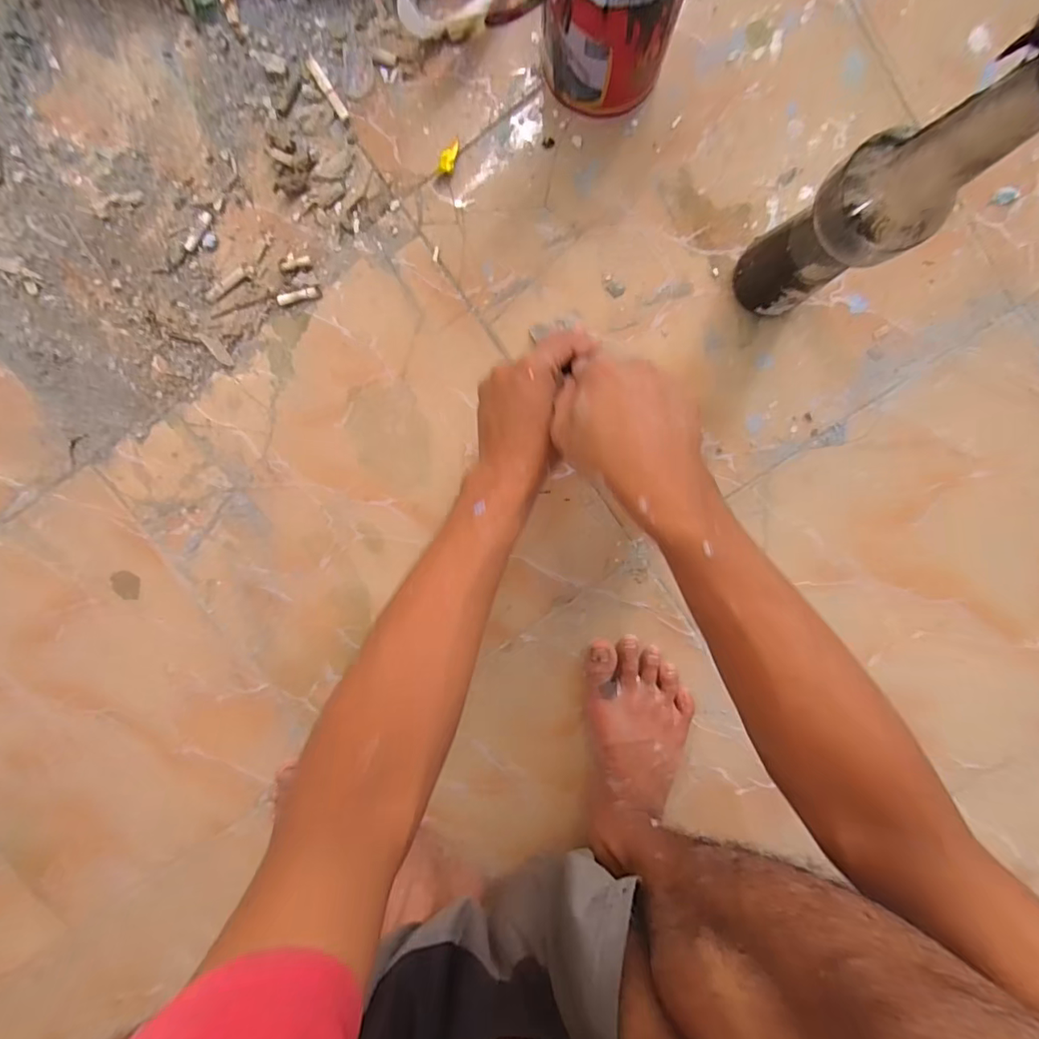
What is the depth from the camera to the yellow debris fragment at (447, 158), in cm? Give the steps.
Opposite edges: (456, 139), (445, 176)
Physical size parallel to the image plane: about 3.5 cm
Apparent size = sqrt((456 - 445)^2 + (176 - 139)^2) = 39 px
Focal length: about 500 px
Distance = focal length * physical size / apparent size = 500 * 3.5 / 39 = 44.9 cm
